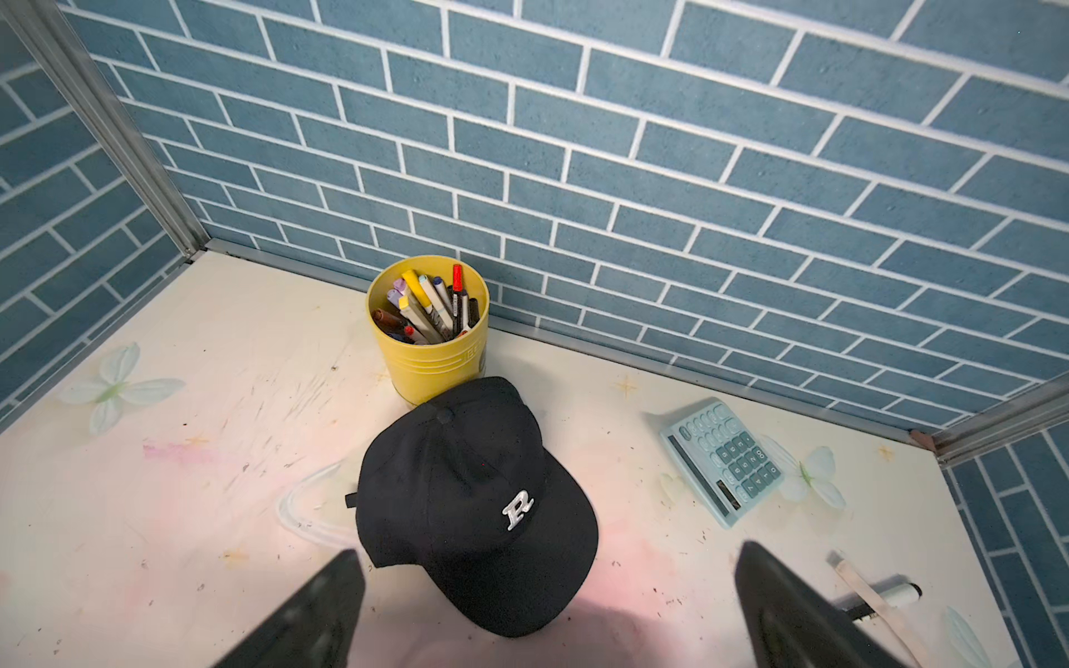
Prompt: Would the yellow cup make it through a 75 millimeters-wide passage?
A: Yes B: No
Response: B: No

Prompt: So how far away from us is the calculator in this picture?
A: 467 millimeters B: 737 millimeters
Response: A: 467 millimeters

Prompt: Which is nearer in depth, the black cap or the marker at pixel (413, 314)?
A: the marker B: the black cap
Response: B: the black cap

